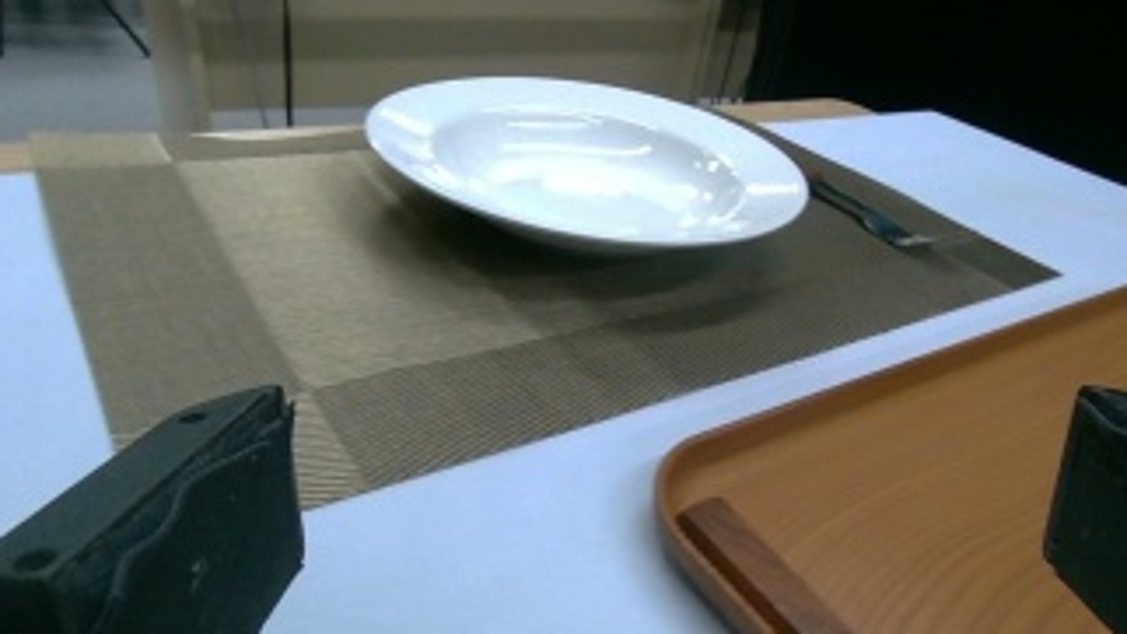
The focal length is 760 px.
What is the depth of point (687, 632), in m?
0.192
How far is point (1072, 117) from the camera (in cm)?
110.0
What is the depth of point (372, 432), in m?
0.234
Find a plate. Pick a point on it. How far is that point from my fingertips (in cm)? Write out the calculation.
Where the fingertips would meet: at (659, 413), depth ≈ 11.2 cm
Plate: at (600, 166), depth ≈ 42.5 cm
Forward = object depth - fingertip depth = 42.5 - 11.2 = 31.3 cm
Right of the fingertips ≈ -0.5 cm
Down from the fingertips ≈ -13.2 cm
Total distance = √(forward² + right² + down²) = √(31.3² + (-0.5)² + (-13.2)²) = 34.0 cm
